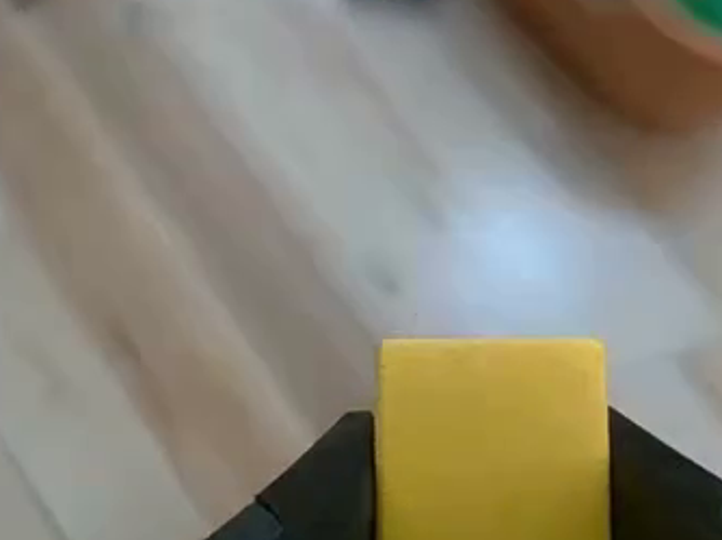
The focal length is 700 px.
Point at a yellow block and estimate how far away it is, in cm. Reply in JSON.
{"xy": [491, 459], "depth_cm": 8.8}
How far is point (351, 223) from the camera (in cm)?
23.6
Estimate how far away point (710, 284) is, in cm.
22.6
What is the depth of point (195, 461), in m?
0.231
